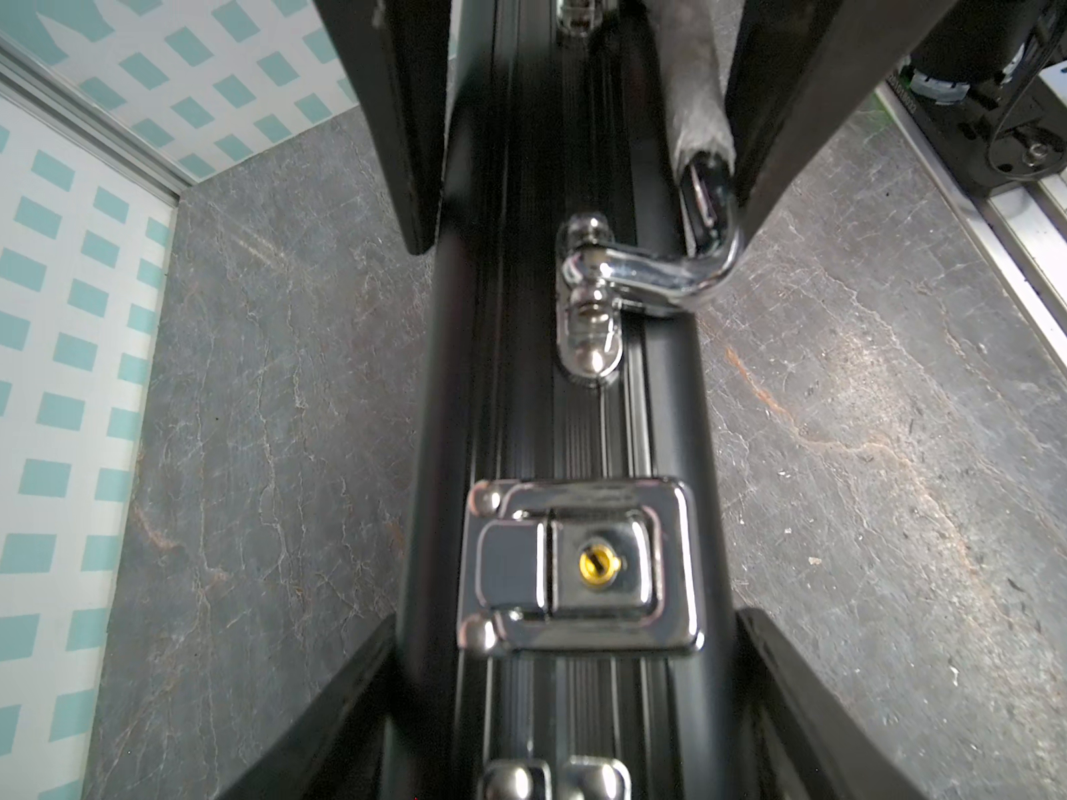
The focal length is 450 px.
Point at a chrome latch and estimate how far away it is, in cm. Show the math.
Location: (582, 554)
Endpoints: (462, 568), (698, 563)
Apparent size = √((698 − 462)² + (568 − 563)²) = 236 px
Physical size ≈ 3.9 cm
Distance = focal length × physical size ÷ apparent size = 450 × 3.9 ÷ 236 = 7.4 cm
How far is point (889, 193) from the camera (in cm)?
31.1
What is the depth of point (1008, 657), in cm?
22.1
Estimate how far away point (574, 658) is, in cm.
7.2
